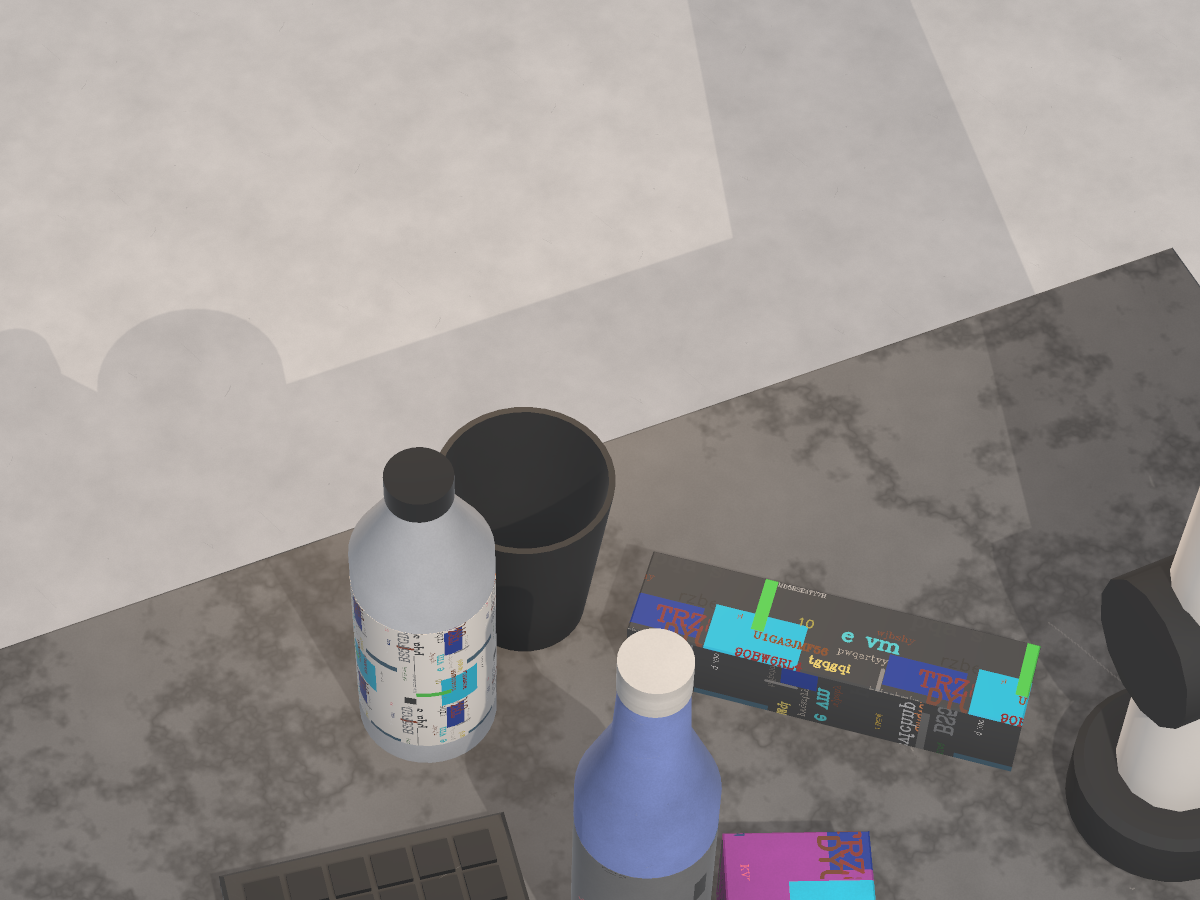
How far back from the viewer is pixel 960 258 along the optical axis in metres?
2.434

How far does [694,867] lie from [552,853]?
14.3 cm

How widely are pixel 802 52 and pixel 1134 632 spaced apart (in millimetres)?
1310

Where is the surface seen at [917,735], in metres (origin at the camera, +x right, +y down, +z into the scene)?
(0.146, 0.131, 1.447)

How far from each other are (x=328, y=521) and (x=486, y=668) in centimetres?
87.4

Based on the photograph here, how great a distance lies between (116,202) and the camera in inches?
96.47

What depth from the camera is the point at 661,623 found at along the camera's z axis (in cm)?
144.6

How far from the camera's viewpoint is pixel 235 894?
1387 mm

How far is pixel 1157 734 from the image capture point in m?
1.360

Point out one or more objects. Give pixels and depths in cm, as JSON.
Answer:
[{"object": "cup", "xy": [536, 505], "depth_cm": 148.9}]

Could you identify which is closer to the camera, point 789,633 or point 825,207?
point 789,633

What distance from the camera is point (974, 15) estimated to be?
259.1 centimetres

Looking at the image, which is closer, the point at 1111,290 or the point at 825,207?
the point at 1111,290

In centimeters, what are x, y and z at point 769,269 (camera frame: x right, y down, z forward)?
(13.0, -13.9, 242.3)

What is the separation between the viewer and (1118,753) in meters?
1.410

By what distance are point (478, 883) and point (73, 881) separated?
0.182 meters

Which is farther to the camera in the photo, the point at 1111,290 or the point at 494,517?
the point at 1111,290

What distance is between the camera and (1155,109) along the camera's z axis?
2.532 meters
